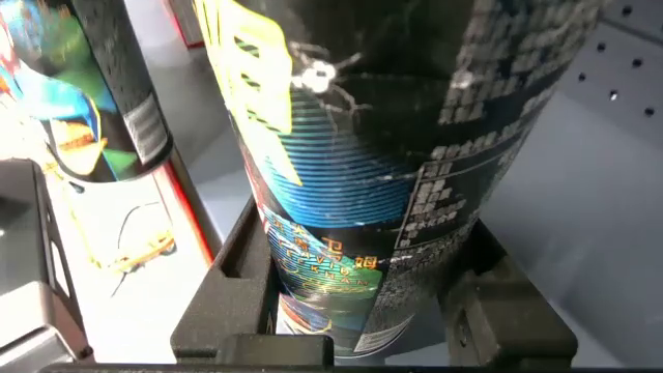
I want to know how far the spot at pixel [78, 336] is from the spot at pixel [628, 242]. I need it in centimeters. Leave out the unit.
49.2

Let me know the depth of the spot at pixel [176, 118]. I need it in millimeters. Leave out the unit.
301

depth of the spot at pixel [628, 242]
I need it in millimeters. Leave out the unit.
212

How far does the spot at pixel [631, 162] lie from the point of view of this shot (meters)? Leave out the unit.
0.252

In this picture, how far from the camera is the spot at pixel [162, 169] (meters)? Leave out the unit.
0.264

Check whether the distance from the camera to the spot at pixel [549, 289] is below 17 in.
yes

